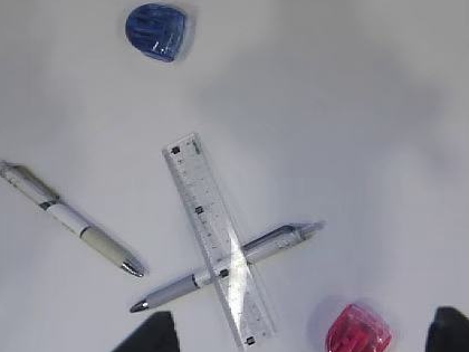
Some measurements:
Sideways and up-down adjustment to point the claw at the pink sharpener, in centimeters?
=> Lining up the fingers on the pink sharpener means moving them 4.3 cm to the right and 15.5 cm down.
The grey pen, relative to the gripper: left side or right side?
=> From the hand's current position, the grey pen is to the left.
